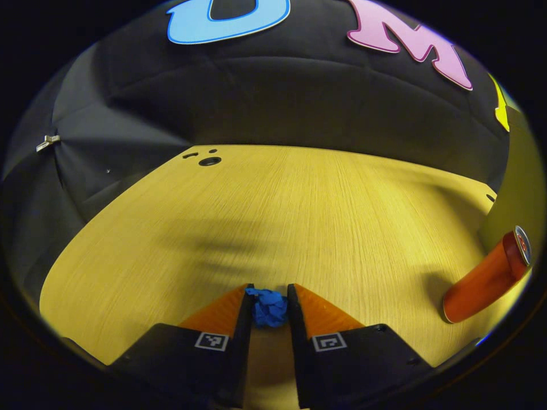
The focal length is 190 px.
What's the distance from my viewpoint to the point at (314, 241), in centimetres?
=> 19.5 centimetres
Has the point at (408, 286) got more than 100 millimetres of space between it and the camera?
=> yep
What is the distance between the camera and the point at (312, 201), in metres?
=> 0.260 metres
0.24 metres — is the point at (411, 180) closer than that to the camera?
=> nope
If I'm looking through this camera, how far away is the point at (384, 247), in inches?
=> 7.2 inches
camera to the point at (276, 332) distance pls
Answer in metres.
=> 0.108 metres
